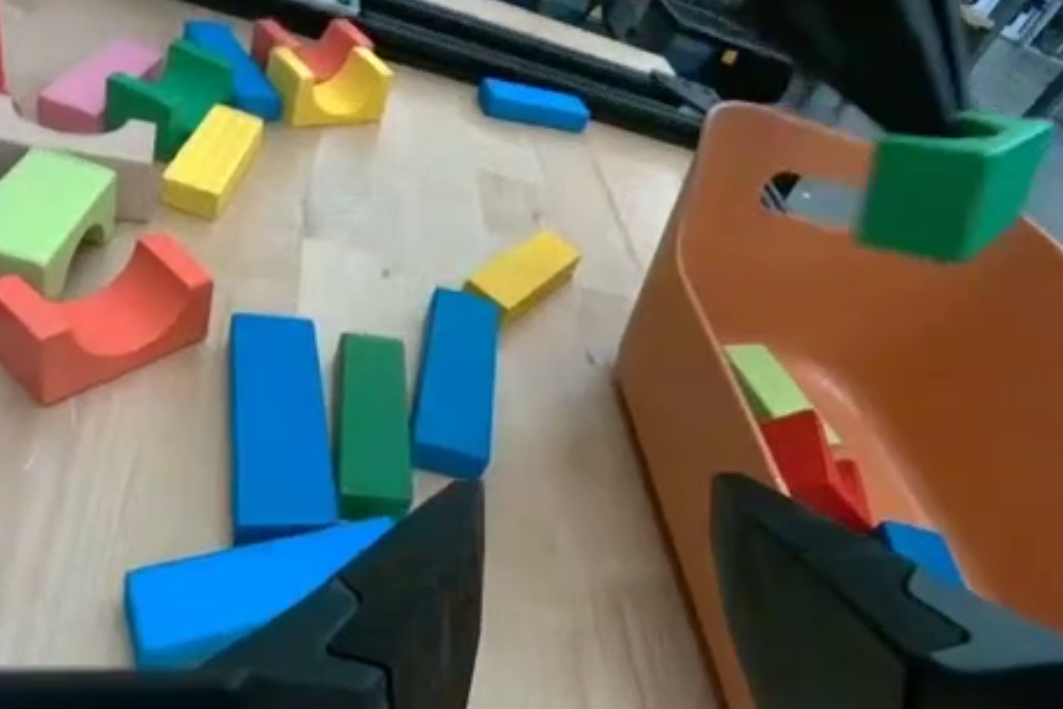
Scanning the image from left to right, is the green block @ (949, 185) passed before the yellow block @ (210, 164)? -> no
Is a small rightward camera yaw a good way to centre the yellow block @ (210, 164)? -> no
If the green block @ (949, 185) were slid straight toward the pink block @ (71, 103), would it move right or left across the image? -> left
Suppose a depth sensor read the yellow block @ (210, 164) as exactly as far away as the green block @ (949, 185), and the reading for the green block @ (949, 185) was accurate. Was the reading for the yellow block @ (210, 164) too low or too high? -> too low
